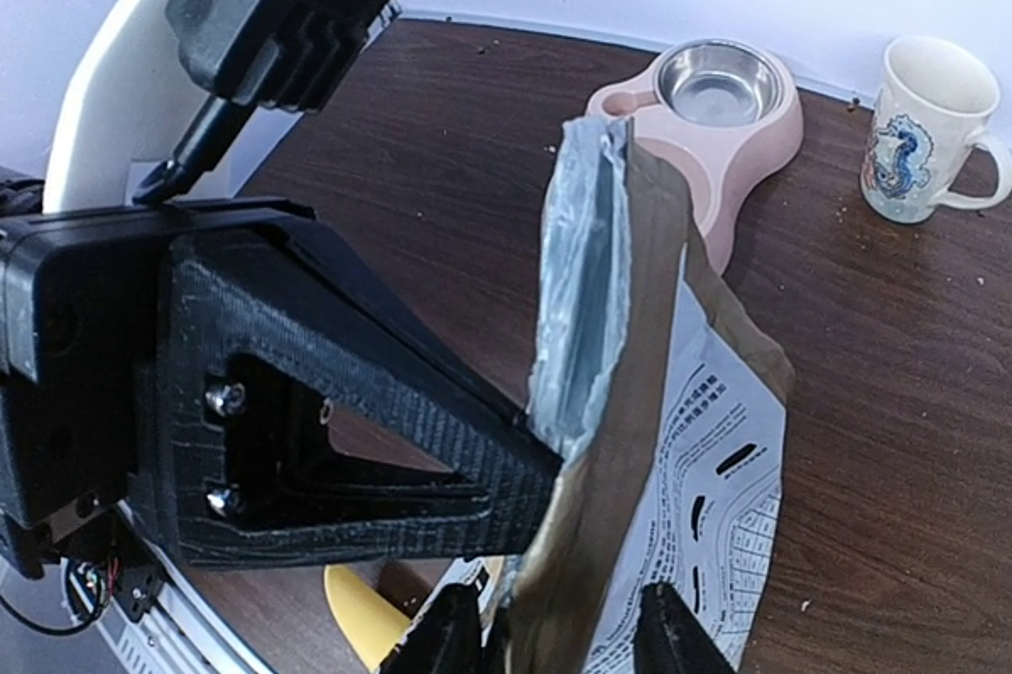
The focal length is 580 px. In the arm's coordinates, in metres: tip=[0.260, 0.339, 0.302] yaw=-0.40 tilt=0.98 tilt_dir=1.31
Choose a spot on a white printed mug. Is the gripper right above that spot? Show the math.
White printed mug: at (921, 129)
Going straight down, the gripper lands at: (559, 608)
Offset right in the picture ≈ 0.233 m
Offset up in the picture ≈ 0.274 m
Picture right, in the arm's axes = (cos(yaw), sin(yaw)) = (cos(-0.40), sin(-0.40)) = (0.921, -0.389)
Picture up, in the arm's axes = (-sin(yaw), cos(yaw)) = (0.389, 0.921)
Move = offset right * picture right + offset up * picture up = 0.233 * (0.921, -0.389) + 0.274 * (0.389, 0.921) = (0.321, 0.162) m
Goal = tip + move = (0.260, 0.339) + (0.321, 0.162) = (0.581, 0.501) m
Distance to move = sqrt(0.321^2 + 0.162^2) = 0.360 m
Lined up (within 0.02 m)? 0.360 >= 0.02, so no
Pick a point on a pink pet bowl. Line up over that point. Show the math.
Pink pet bowl: at (744, 179)
Going straight down, the gripper lands at: (559, 608)
Offset right in the picture ≈ 0.111 m
Offset up in the picture ≈ 0.321 m
Picture right, in the arm's axes = (cos(yaw), sin(yaw)) = (cos(-0.40), sin(-0.40)) = (0.921, -0.389)
Picture up, in the arm's axes = (-sin(yaw), cos(yaw)) = (0.389, 0.921)
Move = offset right * picture right + offset up * picture up = 0.111 * (0.921, -0.389) + 0.321 * (0.389, 0.921) = (0.227, 0.252) m
Goal = tip + move = (0.260, 0.339) + (0.227, 0.252) = (0.487, 0.591) m
Distance to move = sqrt(0.227^2 + 0.252^2) = 0.339 m
Lined up already (within 0.02 m)? 0.339 >= 0.02, so no
